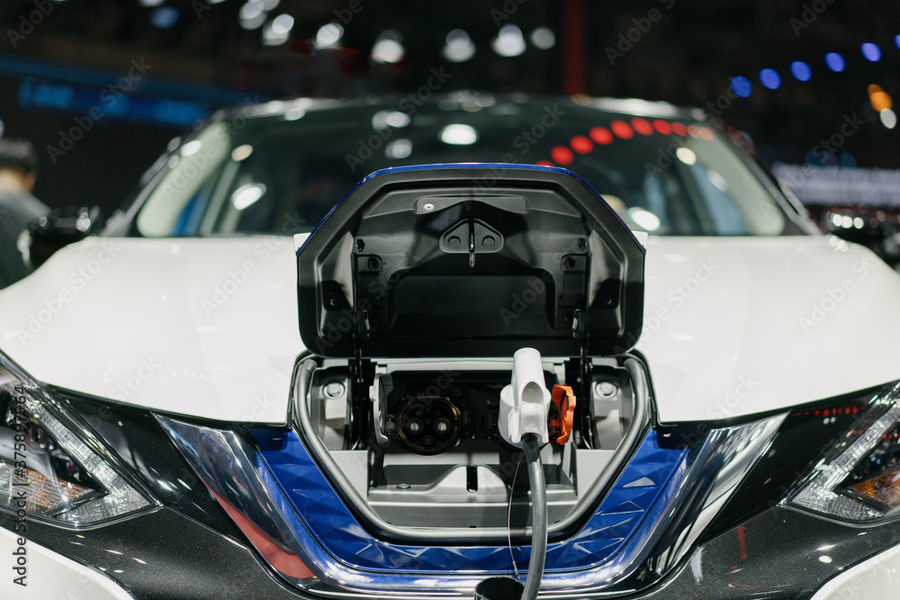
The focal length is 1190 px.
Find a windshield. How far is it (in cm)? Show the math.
Pixel: (450, 132)
Edge pixels: (157, 177), (747, 168)
Size in pixels = √((747 - 157)² + (177 - 168)²) = 590 px
Physical size ≈ 129.5 cm
Depth = focal length · physical size / size in pixels = 1190 · 129.5 / 590 = 261.2 cm
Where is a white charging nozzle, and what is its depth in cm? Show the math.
Pixel: (525, 399)
Edge pixels: (520, 444), (529, 348)
Size in pixels = √((529 - 520)² + (444 - 348)²) = 96 px
Physical size ≈ 11.9 cm
Depth = focal length · physical size / size in pixels = 1190 · 11.9 / 96 = 147.5 cm
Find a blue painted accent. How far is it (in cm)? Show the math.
Pixel: (423, 559)
Edge pixels: (283, 508), (643, 519)
Size in pixels = √((643 - 283)² + (519 - 508)²) = 360 px
Physical size ≈ 45.3 cm
Depth = focal length · physical size / size in pixels = 1190 · 45.3 / 360 = 149.7 cm
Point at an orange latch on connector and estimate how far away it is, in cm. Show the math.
Pixel: (561, 414)
Edge pixels: (559, 443), (563, 385)
Size in pixels = √((563 - 559)² + (443 - 385)²) = 58 px
Physical size ≈ 7.5 cm
Depth = focal length · physical size / size in pixels = 1190 · 7.5 / 58 = 153.9 cm
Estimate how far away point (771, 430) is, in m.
1.52
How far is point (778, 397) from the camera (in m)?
1.53
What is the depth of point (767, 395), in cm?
153.6
